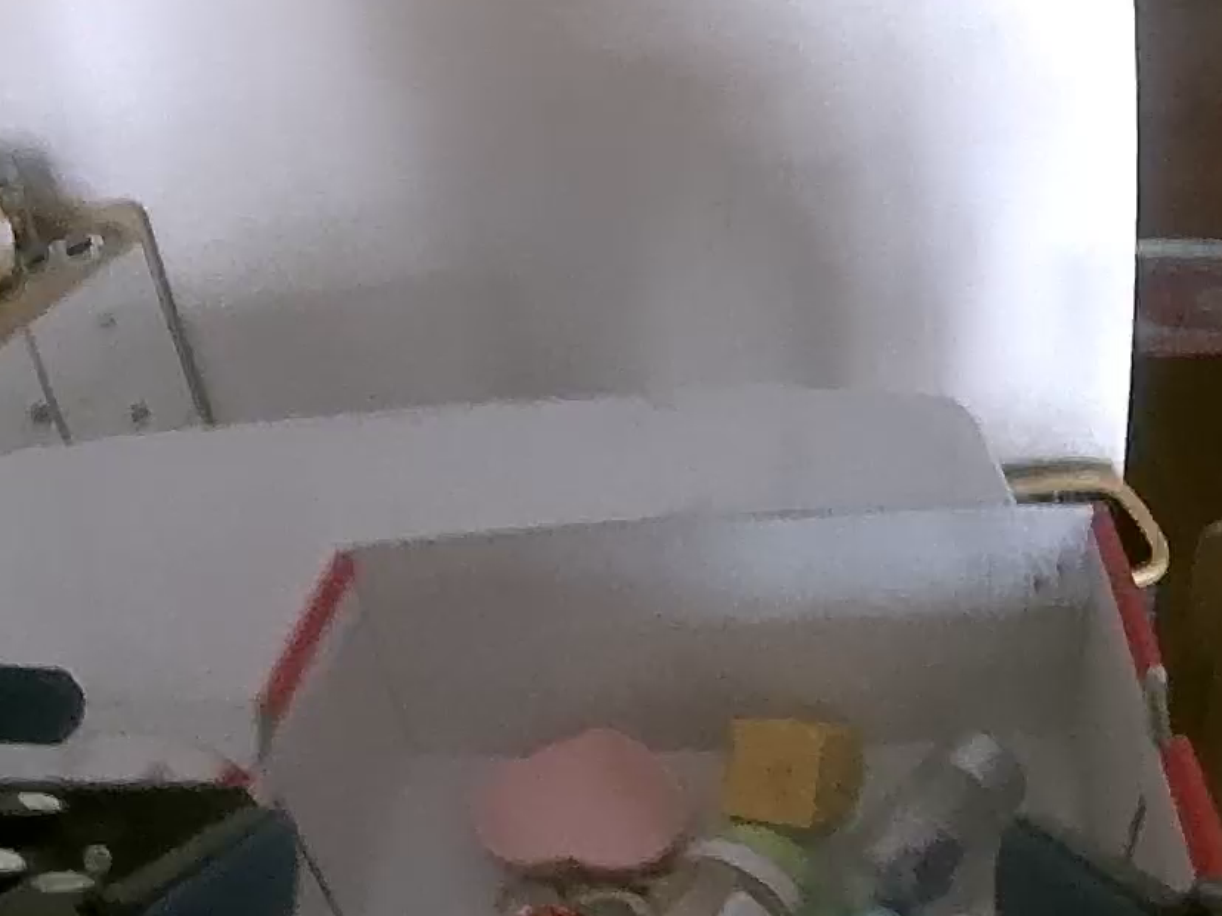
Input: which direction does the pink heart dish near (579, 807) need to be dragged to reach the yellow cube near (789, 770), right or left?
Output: Right
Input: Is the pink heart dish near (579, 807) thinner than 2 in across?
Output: No
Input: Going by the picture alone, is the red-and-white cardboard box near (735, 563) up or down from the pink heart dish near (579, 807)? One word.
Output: Up
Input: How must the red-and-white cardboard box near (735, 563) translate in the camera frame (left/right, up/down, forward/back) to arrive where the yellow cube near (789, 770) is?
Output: 0.5 in to the right, 2.5 in down and 1.8 in back
